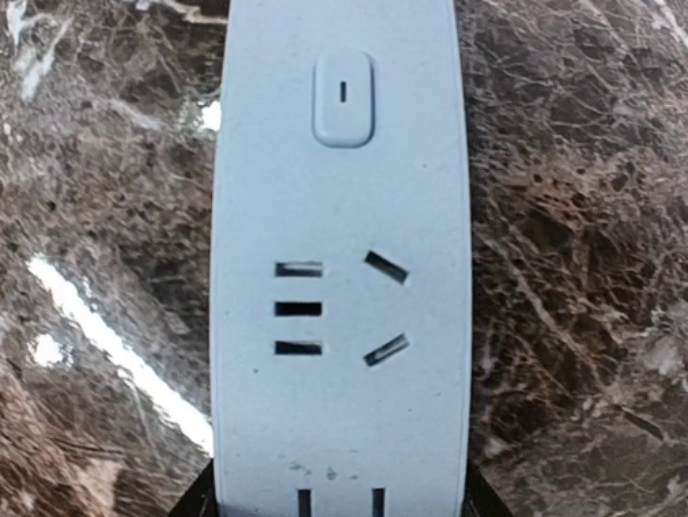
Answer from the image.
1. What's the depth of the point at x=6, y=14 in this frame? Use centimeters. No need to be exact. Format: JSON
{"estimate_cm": 11}
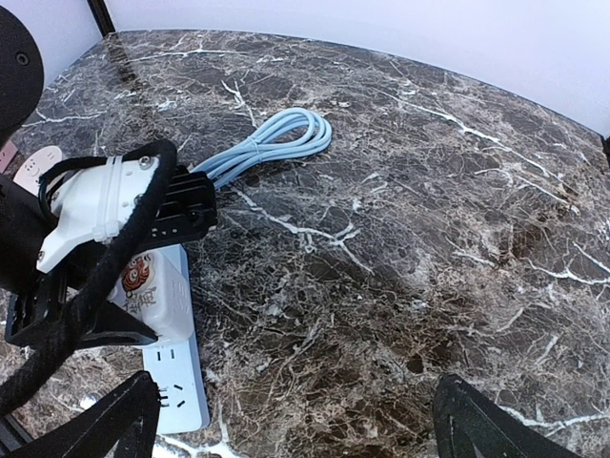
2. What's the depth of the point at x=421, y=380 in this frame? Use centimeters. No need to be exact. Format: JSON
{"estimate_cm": 24}
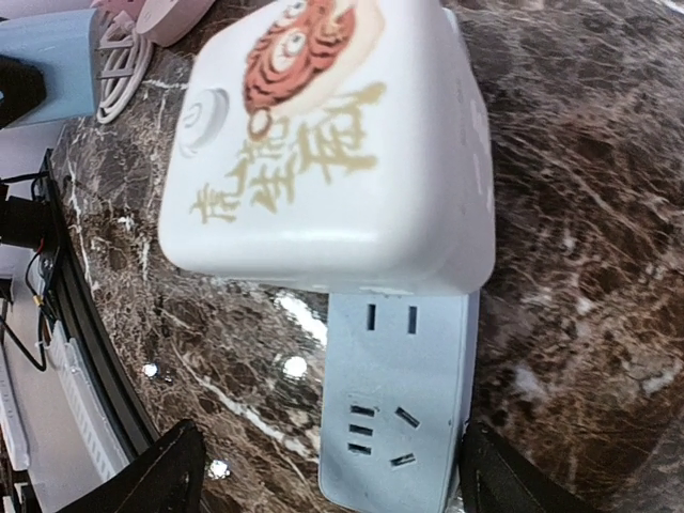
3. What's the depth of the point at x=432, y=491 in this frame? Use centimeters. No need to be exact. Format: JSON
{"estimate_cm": 9}
